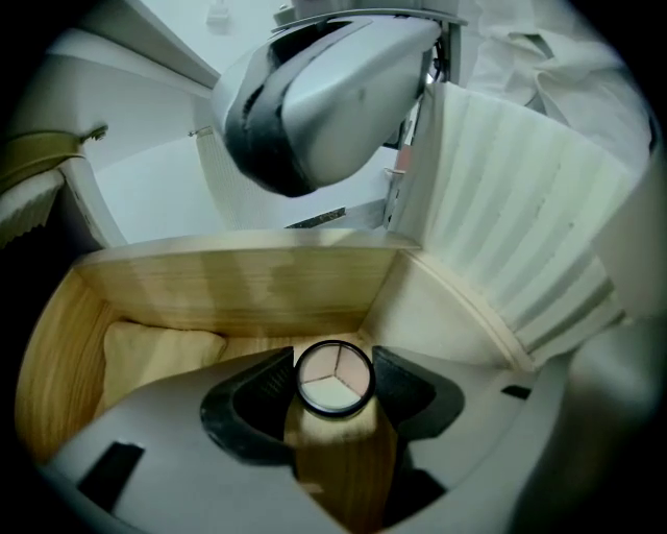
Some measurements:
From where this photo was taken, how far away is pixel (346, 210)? 49.1 in
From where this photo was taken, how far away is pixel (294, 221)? 40.2 in
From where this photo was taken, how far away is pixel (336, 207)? 46.1 in
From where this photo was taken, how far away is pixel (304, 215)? 41.2 in
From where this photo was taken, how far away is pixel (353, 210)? 50.6 in
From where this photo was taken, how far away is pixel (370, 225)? 56.5 in
